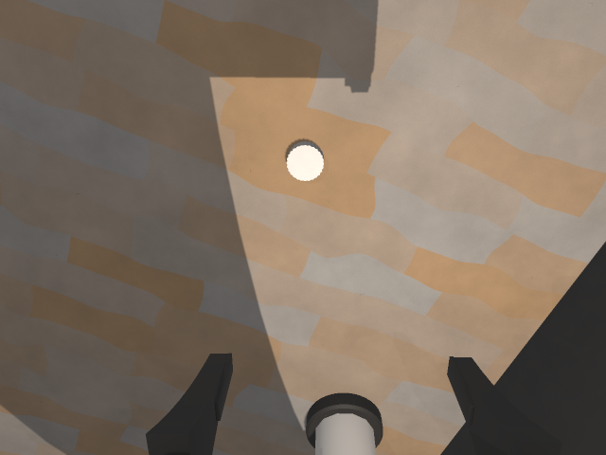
the cap height off gripper centerline, wrist view ... 2 cm up
the cap offset from the fingertips along pointing direction ... 25 cm
lateral correction for the surface at (x=472, y=235) ... 14 cm to the right
TCP vertical move in camera frame for the surface at (x=245, y=367) ... down
L/R of the cap w.r.t. gripper ... left
fingertips → the surface at (x=221, y=312) ... 33 cm
the surface at (x=245, y=367) L/R of the fingertips ... left
